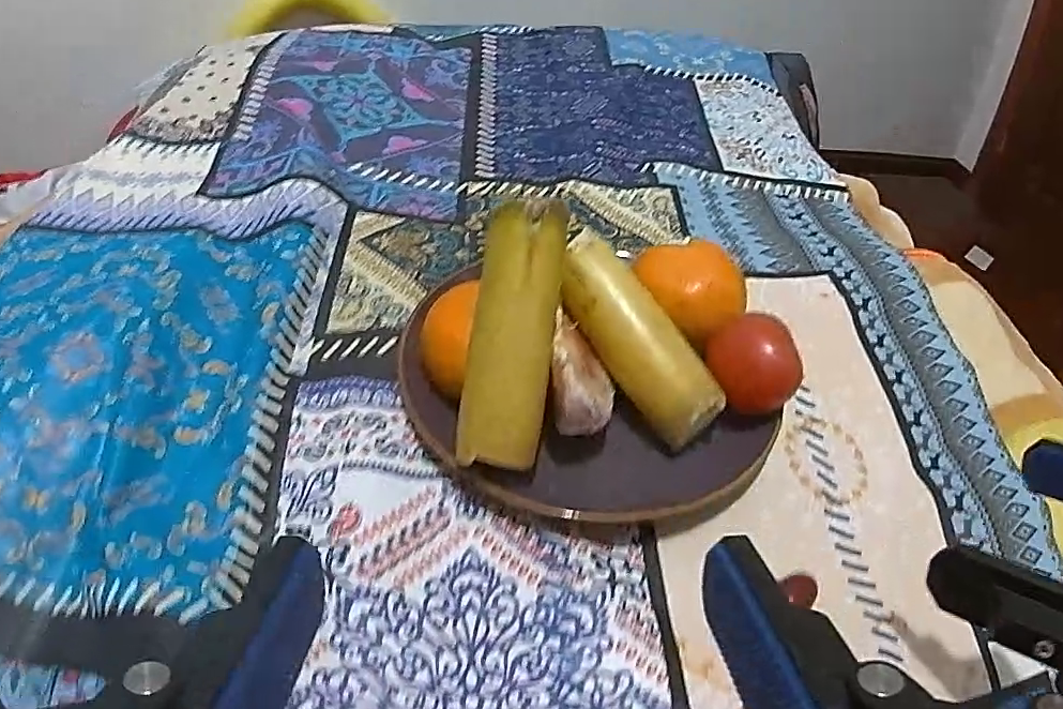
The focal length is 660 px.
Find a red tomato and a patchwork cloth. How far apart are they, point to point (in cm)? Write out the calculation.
Red tomato: pixel (749, 355), depth ≈ 29.1 cm
Patchwork cloth: pixel (125, 368), depth ≈ 28.6 cm
Offset across the image ≈ 30.2 cm
Depth offset = 29.1 - 28.6 = 0.5 cm
Distance = √(offset across the image² + depth offset²) = √(30.2² + 0.5²) = 30.2 cm
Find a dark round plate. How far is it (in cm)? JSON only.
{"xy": [619, 476], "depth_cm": 28.9}
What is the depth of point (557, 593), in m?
0.253
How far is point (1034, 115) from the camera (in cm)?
144.7
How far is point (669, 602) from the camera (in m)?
0.256
